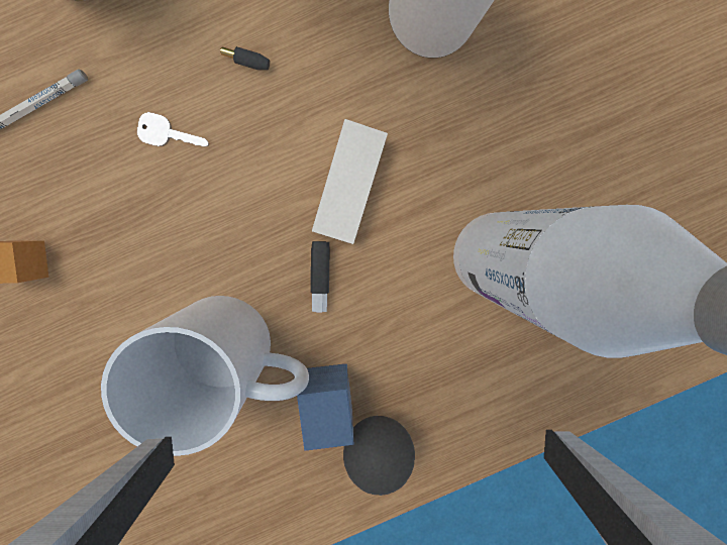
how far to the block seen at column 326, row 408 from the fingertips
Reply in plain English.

Something like 6.9 inches.

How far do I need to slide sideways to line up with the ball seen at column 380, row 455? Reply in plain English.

It comes to 0.6 inches right.

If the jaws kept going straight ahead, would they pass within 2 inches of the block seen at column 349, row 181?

No

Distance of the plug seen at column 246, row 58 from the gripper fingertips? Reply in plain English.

Looks like 10.9 inches.

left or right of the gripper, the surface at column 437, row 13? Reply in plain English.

Confirmed: right.

